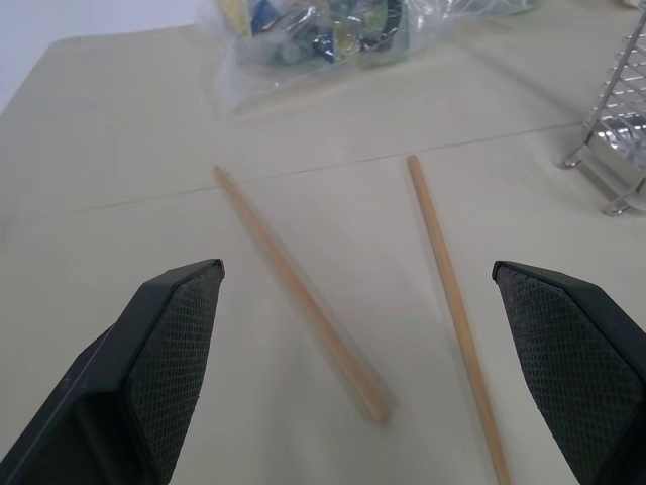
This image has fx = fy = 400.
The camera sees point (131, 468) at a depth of six centimetres.
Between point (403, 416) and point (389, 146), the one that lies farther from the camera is point (389, 146).
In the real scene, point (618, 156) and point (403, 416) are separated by twenty-three centimetres, point to point.
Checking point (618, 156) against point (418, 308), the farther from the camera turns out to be point (618, 156).
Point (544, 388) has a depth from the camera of eight centimetres.
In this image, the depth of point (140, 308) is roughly seven centimetres.
